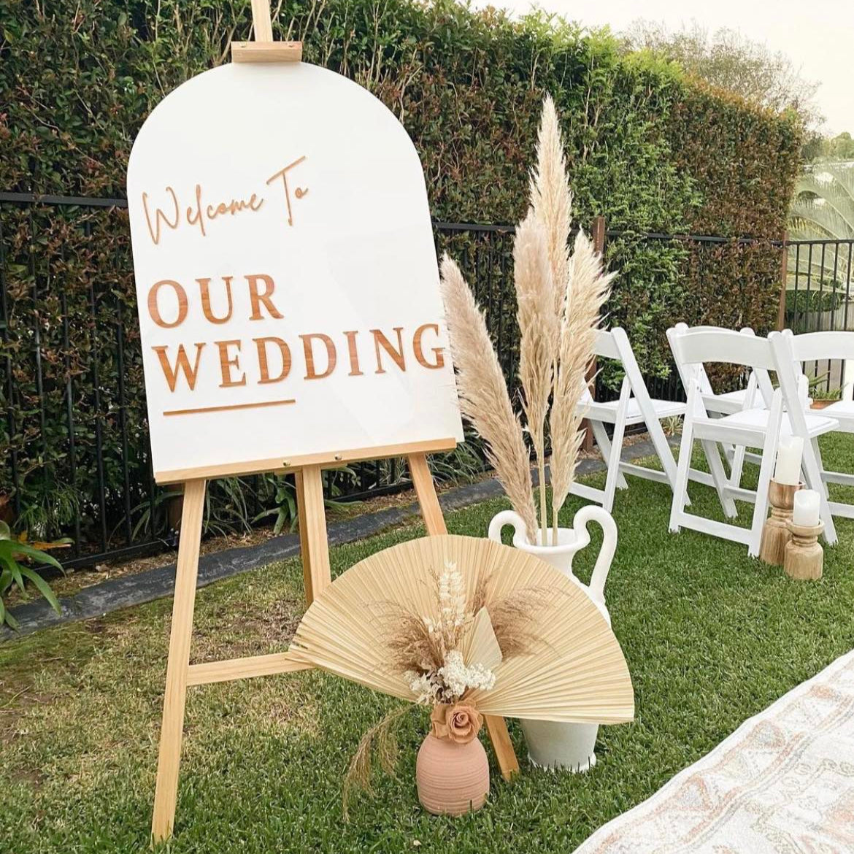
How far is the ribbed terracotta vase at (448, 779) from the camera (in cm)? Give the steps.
Edges: (431, 733), (432, 814)
True size ≈ 16.8 cm
Size in the image = √((432 - 431)² + (814 - 733)²) = 81 px
Focal length ≈ 770 px
Distance from the camera = focal length × true size / size in the image = 770 × 16.8 / 81 = 159.7 cm
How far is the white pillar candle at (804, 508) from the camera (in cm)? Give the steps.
Edges: (805, 488), (805, 527)
True size ≈ 14.2 cm
Size in the image = 527 - 488 = 39 px
Distance from the camera = focal length × true size / size in the image = 770 × 14.2 / 39 = 280.4 cm
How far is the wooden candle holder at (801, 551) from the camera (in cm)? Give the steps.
Edges: (803, 525), (803, 580)
True size ≈ 20.2 cm
Size in the image = 580 - 525 = 55 px
Distance from the camera = focal length × true size / size in the image = 770 × 20.2 / 55 = 282.8 cm
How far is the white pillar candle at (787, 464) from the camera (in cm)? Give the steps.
Edges: (793, 435), (785, 485)
True size ≈ 19.0 cm
Size in the image = √((793 - 785)² + (485 - 435)²) = 51 px
Distance from the camera = focal length × true size / size in the image = 770 × 19.0 / 51 = 286.9 cm
